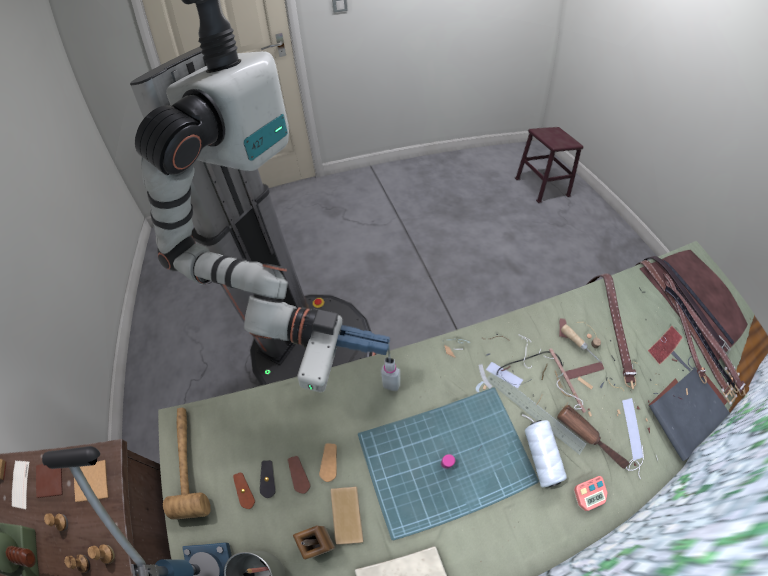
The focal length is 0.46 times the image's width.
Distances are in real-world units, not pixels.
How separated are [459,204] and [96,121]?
2.431 meters

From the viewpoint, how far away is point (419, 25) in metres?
1.804

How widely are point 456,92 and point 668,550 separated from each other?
264.5 cm

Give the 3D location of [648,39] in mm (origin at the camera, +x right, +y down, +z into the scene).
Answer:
(1562, -1467, 1320)

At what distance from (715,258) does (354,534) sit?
2.229 meters

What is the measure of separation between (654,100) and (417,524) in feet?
7.884

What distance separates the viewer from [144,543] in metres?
0.487

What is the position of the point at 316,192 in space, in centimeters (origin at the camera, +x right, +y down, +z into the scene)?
(-46.3, -65.4, 235.3)

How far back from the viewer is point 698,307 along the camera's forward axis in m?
0.779

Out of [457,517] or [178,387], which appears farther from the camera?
[178,387]

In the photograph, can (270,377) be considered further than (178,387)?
No

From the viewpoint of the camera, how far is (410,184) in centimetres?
235.6

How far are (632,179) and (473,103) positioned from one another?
4.172 ft

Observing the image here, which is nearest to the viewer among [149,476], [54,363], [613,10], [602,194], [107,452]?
[107,452]

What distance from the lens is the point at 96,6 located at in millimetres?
1042

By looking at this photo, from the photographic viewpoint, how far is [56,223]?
1.167 meters

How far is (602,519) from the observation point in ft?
1.650

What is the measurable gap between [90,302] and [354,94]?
1.984m

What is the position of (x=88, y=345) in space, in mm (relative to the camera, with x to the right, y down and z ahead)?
(-1416, 276, 1280)

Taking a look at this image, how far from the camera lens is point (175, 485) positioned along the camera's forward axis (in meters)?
0.584

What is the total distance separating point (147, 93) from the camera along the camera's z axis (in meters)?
0.504

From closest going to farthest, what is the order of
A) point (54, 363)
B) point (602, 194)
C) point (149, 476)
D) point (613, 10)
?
point (149, 476), point (54, 363), point (613, 10), point (602, 194)

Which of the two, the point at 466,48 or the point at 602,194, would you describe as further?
the point at 602,194
